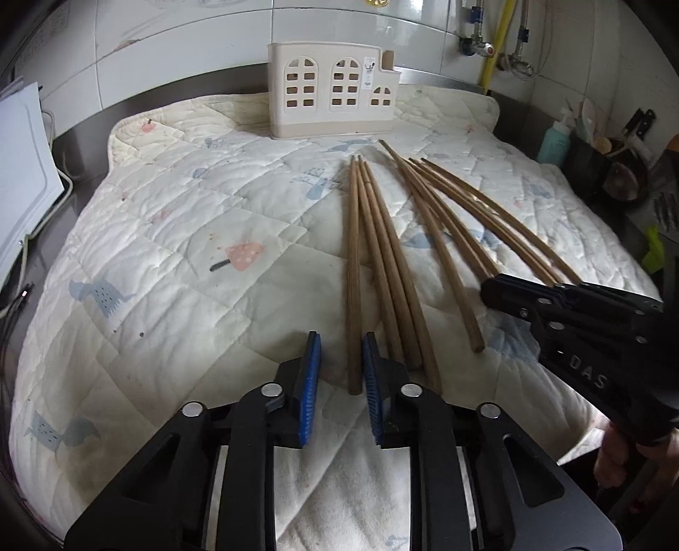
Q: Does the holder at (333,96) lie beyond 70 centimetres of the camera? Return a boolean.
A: false
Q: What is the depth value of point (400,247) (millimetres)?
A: approx. 176 millimetres
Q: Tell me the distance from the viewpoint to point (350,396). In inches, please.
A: approx. 4.3 inches
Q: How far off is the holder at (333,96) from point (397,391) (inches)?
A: approx. 14.0 inches
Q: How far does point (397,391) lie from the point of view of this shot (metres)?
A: approx. 0.078 metres
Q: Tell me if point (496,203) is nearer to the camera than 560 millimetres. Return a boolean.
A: true
